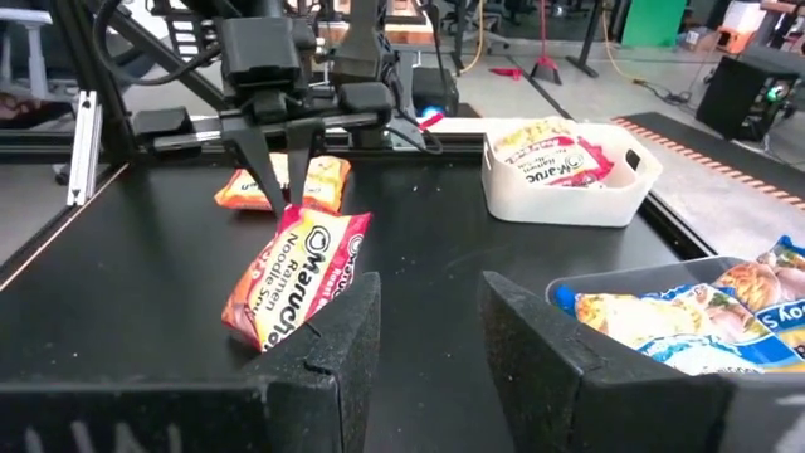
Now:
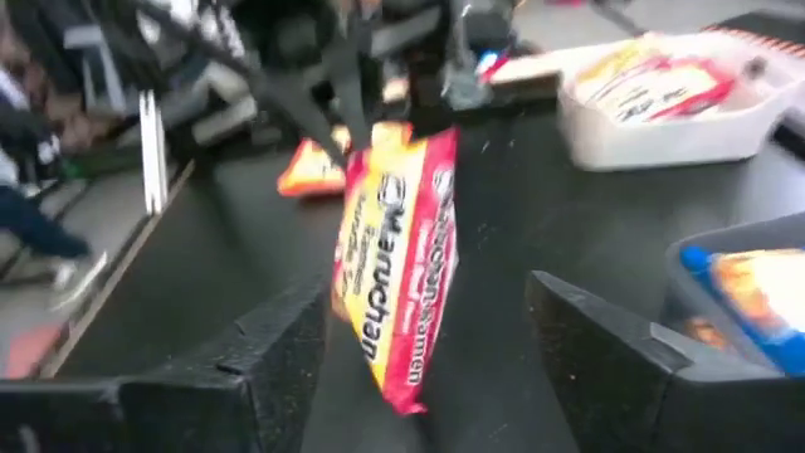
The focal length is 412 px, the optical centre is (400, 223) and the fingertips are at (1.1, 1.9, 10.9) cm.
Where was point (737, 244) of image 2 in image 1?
[594, 288]
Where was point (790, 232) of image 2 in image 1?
[637, 283]
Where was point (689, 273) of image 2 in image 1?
[561, 307]
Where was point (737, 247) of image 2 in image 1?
[594, 290]
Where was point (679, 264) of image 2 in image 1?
[554, 300]
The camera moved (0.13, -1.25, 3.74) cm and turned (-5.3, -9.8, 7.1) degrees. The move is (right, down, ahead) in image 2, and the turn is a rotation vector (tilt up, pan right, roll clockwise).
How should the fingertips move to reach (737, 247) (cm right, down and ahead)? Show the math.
In image 1: (594, 290)
Lens distortion: too large to triangulate
Depth by eye ~ 24.2 cm
Right of the camera ~ 20.2 cm
Down from the camera ~ 1.4 cm
From the fingertips = (right, down, depth) - fingertips = (20.2, 1.4, 24.2) - (1.1, 1.9, 10.9) = (19.1, -0.5, 13.3) cm
Between the fingers? no
